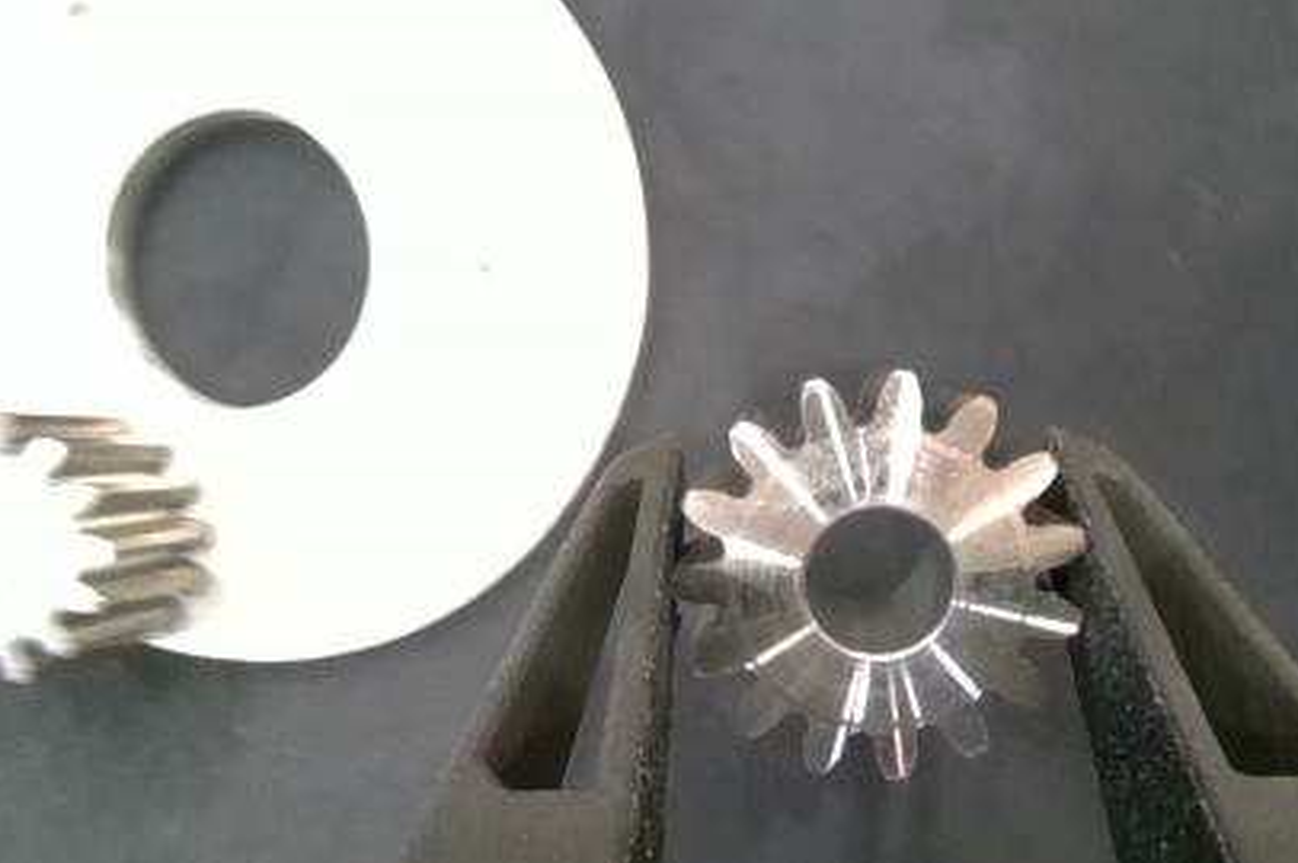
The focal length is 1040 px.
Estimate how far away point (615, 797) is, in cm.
7.4
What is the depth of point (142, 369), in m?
0.18
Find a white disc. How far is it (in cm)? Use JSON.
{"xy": [391, 481], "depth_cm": 17.6}
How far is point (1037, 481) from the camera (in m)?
0.10
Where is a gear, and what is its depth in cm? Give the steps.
Position in the image: (839, 541)
Edge pixels: (867, 734), (894, 374)
Apparent size = sqrt((894 - 867)^2 + (734 - 374)^2) = 361 px
Actual size: about 3.6 cm
Depth = focal length * actual size / apparent size = 1040 * 3.6 / 361 = 10.4 cm
